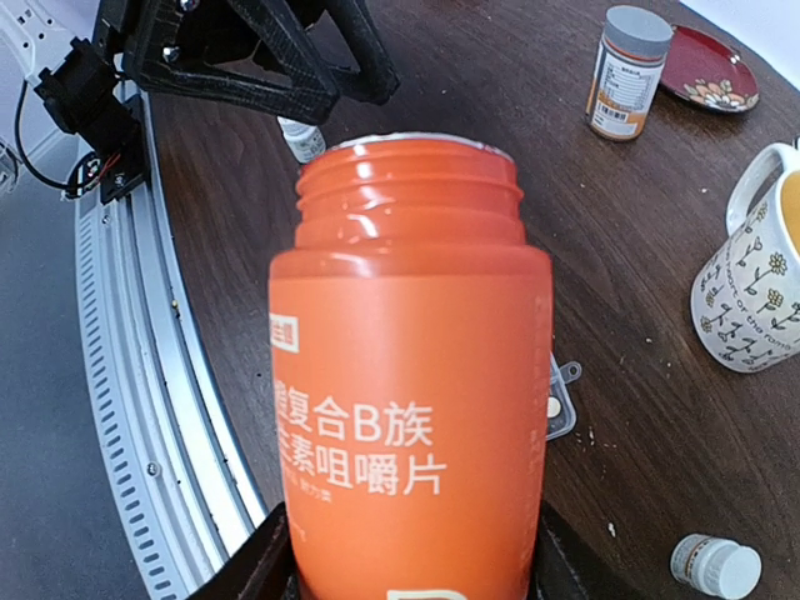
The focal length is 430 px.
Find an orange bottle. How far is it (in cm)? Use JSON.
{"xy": [413, 294], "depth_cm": 5.6}
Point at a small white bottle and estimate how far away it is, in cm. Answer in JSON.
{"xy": [720, 568], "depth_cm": 14.2}
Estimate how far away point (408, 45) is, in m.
0.41
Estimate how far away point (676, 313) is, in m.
0.25
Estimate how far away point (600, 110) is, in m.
0.30
